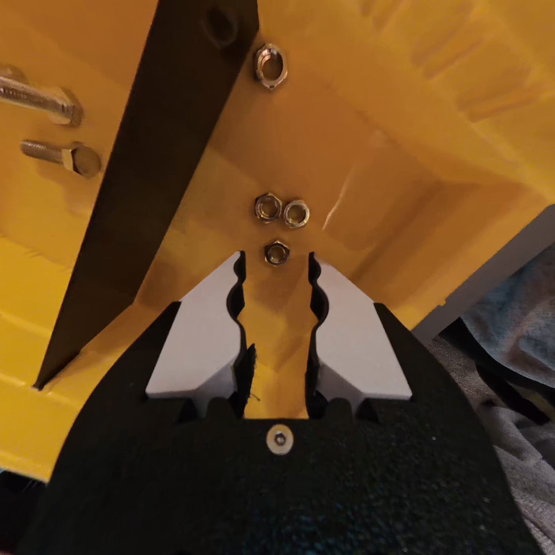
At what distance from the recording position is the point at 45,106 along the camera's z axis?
116 millimetres

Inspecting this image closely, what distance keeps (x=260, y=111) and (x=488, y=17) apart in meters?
0.099

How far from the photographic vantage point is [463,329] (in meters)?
0.348

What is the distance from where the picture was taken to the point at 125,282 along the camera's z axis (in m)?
0.137

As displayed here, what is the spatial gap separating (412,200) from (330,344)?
11.7 centimetres

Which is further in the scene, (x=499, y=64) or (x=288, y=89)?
(x=288, y=89)

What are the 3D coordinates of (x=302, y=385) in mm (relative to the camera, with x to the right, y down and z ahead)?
(18, 78, 168)

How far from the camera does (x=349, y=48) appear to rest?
93mm

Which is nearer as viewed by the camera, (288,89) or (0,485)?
(288,89)

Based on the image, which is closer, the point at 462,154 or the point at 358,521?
the point at 358,521

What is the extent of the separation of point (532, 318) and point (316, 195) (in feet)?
0.870

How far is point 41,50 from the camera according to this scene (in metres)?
0.119

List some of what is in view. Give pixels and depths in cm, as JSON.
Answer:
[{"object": "bin", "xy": [390, 168], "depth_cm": 13.7}, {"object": "divider", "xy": [168, 168], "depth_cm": 10.7}, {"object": "nut", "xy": [276, 252], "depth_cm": 15.8}]

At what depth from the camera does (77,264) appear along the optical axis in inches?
3.33

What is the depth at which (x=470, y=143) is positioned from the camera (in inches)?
3.80

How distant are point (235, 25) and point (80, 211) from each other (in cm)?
13.8

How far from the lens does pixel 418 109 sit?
0.098 m

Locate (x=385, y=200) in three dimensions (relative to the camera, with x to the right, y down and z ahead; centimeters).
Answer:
(6.7, -4.8, 14.4)
